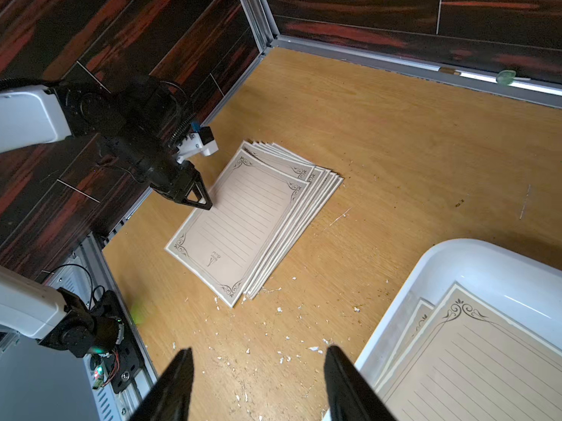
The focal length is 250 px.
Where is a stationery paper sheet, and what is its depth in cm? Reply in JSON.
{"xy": [220, 242], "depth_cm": 51.1}
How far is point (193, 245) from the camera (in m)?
0.54
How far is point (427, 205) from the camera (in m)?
0.38
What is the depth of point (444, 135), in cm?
40.8
